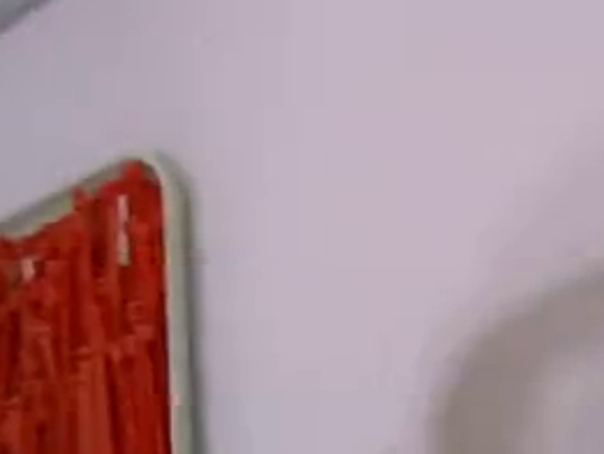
Of the two, the bowl located at column 496, row 394 and the spot at pixel column 130, row 100, the one nearest the camera is the bowl located at column 496, row 394.
The segment joining the bowl located at column 496, row 394 and the spot at pixel column 359, row 279 has a length of 0.089 m.
Out of the spot at pixel column 200, row 158 and the spot at pixel column 299, row 422, closest to the camera is the spot at pixel column 299, row 422.
distance from the spot at pixel column 130, row 100 to the spot at pixel column 299, row 422 is roughly 0.197 m
